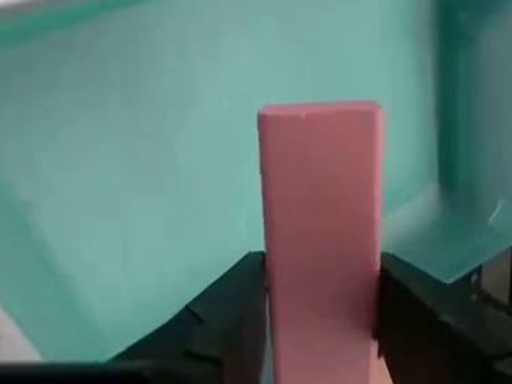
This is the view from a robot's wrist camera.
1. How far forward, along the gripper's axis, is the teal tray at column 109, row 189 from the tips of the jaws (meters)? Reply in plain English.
The forward offset of the teal tray at column 109, row 189 from the gripper's fingertips along the gripper's pointing direction is 0.102 m.
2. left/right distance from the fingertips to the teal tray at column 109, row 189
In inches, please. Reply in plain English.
I need to move sideways to line up with the teal tray at column 109, row 189, and the move is 3.4 in to the left.
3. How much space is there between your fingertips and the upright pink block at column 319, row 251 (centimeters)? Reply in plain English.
The gap from the gripper tips to the upright pink block at column 319, row 251 is around 1.7 cm.
